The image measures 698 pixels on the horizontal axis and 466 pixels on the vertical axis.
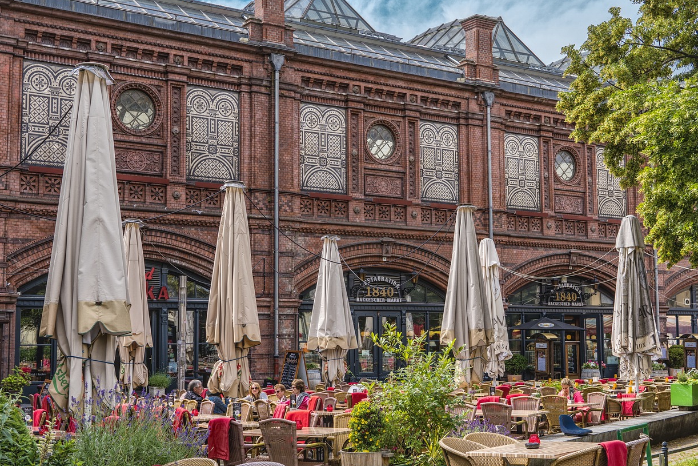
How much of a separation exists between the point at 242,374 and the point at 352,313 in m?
11.2

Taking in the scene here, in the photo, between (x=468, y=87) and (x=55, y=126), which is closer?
(x=55, y=126)

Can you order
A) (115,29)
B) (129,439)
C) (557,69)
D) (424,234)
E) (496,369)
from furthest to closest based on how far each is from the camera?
(557,69) → (424,234) → (115,29) → (496,369) → (129,439)

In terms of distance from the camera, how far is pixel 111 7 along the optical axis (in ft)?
71.6

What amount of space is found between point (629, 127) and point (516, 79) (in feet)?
52.0

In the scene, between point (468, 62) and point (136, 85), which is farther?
point (468, 62)

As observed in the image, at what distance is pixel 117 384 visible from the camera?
8851mm

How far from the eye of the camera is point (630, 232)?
1645 centimetres

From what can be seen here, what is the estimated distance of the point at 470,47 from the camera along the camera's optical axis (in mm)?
27933

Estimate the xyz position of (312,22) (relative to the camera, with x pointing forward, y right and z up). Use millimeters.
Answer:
(28319, -1318, 7524)

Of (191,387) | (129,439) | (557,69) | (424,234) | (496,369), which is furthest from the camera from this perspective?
(557,69)

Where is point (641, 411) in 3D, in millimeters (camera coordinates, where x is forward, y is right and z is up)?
(15069, 5597, -3425)

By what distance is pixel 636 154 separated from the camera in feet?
60.2

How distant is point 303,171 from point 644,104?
10.6m

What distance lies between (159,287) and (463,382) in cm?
995

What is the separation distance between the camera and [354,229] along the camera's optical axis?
2436 cm

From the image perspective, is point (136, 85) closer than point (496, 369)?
No

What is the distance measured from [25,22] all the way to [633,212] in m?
22.1

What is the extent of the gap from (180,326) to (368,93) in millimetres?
10775

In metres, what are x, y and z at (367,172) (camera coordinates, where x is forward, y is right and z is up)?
(25.12, 0.59, 1.91)

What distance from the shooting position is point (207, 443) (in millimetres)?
9512

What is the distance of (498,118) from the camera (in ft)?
90.3

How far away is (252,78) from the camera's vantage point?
23.2 m
